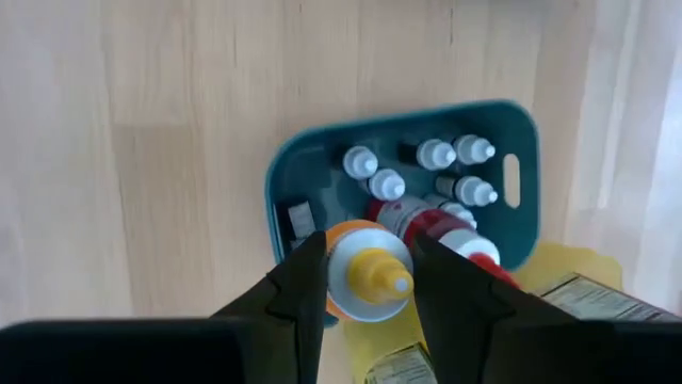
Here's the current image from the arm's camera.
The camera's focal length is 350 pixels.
**The small white bottle seen at (474, 149) from the yellow cap seen at (379, 277), distance? [centimeters]**
13.9 centimeters

**Compare the depth of the small white bottle seen at (474, 149) and the yellow cap seen at (379, 277); which is closer to the camera?**
The yellow cap

